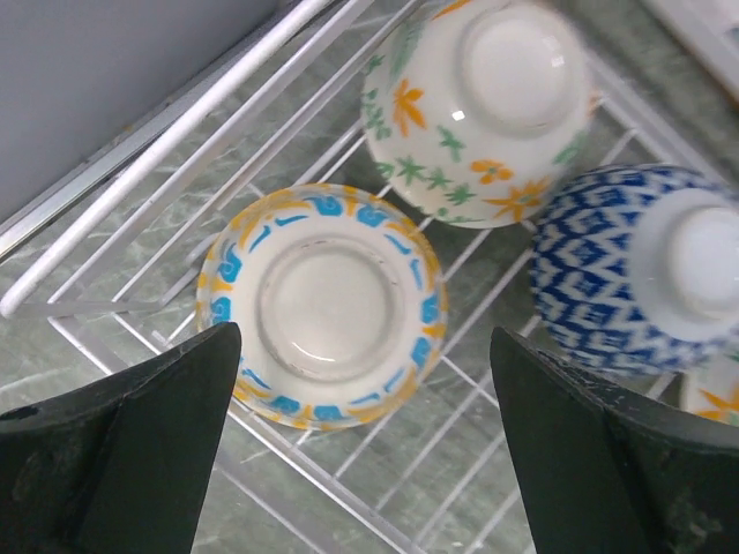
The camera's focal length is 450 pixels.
the floral bowl at (485, 104) distance from viewpoint: 18.5 centimeters
distance from camera to the upside-down yellow-and-blue bowl at (320, 305): 17.7 centimeters
pixel (393, 301) z distance from camera: 18.3 centimeters
closer: pixel (374, 120) or pixel (447, 27): pixel (447, 27)
farther from viewpoint pixel (371, 449) vs pixel (433, 341): pixel (371, 449)
